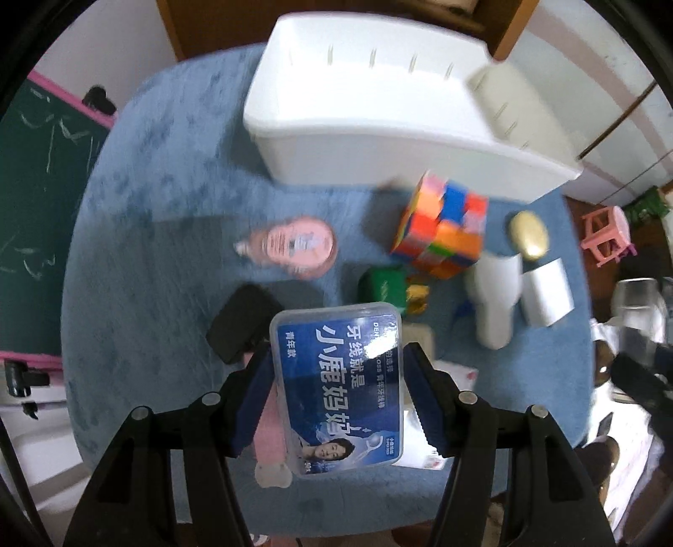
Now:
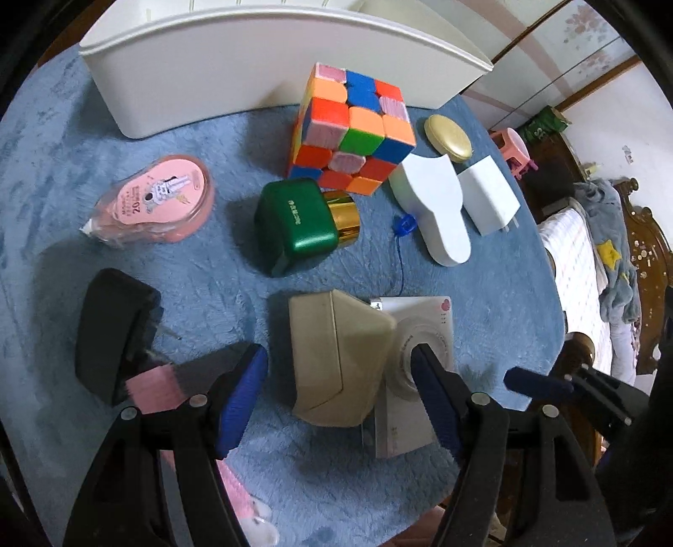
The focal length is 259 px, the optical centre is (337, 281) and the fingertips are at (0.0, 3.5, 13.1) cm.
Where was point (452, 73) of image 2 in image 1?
[542, 180]
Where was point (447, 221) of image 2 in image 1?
[496, 315]
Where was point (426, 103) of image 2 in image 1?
[517, 200]
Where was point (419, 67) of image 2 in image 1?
[511, 175]
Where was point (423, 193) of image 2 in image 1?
[484, 289]
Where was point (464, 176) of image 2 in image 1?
[526, 278]
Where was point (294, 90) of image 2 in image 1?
[407, 182]
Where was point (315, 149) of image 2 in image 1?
[409, 248]
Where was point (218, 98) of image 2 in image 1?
[350, 178]
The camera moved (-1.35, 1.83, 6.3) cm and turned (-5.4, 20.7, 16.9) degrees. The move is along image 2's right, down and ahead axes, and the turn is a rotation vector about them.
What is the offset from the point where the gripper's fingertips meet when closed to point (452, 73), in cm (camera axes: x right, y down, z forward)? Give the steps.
Same point in image 1: (542, 180)
Lens distortion: too large to triangulate
Estimated depth ≈ 14.7 cm
Right of the camera ≈ 9.5 cm
Down from the camera ≈ -17.2 cm
Offset = (right, down, depth) − fingertips = (9.5, -17.2, 14.7) − (0.0, 3.5, 13.1) = (9.5, -20.7, 1.6) cm
Between the fingers? no
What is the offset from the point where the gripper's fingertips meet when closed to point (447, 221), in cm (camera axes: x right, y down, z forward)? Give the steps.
Same point in image 1: (496, 315)
Lens distortion: too large to triangulate
Estimated depth ≈ 15.4 cm
Right of the camera ≈ 7.1 cm
Down from the camera ≈ -3.8 cm
Offset = (right, down, depth) − fingertips = (7.1, -3.8, 15.4) − (0.0, 3.5, 13.1) = (7.1, -7.3, 2.3) cm
Between the fingers? no
